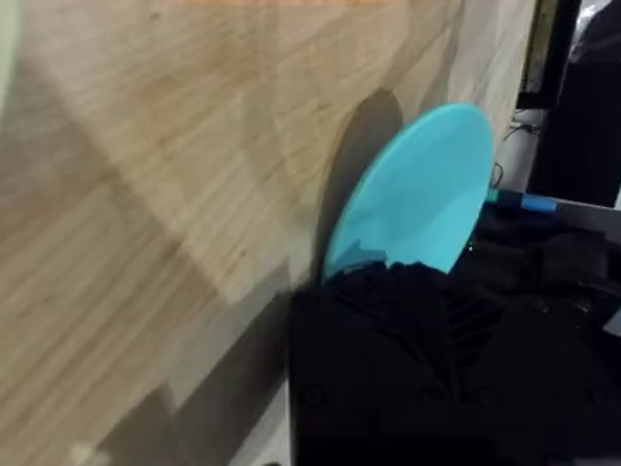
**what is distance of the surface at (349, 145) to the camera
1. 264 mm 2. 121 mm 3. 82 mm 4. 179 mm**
4

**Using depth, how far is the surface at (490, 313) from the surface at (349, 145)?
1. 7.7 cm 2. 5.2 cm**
1

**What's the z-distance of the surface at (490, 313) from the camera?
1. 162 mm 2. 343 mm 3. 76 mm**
1

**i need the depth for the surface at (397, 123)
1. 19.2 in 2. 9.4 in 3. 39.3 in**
2

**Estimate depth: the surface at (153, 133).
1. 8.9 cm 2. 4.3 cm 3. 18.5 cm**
1

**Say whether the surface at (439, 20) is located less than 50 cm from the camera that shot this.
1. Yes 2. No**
1

